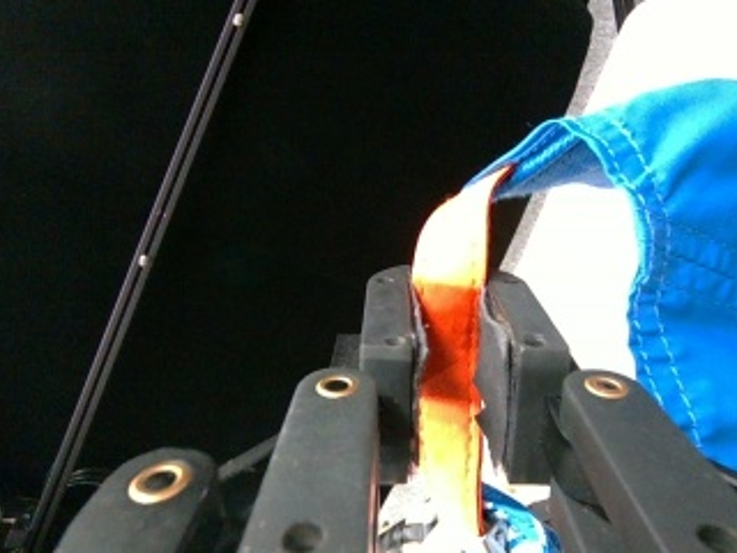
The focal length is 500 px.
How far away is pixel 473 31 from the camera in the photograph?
3.770 feet

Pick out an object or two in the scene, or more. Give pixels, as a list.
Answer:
- orange strap (447, 346)

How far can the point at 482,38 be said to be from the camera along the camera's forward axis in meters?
1.16

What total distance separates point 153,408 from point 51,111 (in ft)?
2.19

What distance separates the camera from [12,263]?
41.19 inches

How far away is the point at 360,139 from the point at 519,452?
1.13 meters

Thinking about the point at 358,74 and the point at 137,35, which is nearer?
the point at 137,35

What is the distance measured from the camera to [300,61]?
108.1 cm

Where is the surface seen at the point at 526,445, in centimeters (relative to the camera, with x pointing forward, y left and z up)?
(7.9, -2.5, -2.7)

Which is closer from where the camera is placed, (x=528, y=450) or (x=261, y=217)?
(x=528, y=450)

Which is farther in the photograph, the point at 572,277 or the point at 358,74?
the point at 358,74

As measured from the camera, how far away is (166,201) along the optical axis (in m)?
1.07

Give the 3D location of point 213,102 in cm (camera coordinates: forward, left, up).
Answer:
(104.7, 31.7, 35.8)

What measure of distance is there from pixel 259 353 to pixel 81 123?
2.007 ft

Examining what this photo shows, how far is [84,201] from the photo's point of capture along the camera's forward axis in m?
1.05

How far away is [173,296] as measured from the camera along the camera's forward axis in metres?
1.14

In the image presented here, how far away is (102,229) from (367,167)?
22.81 inches

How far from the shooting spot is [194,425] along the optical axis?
1240 millimetres
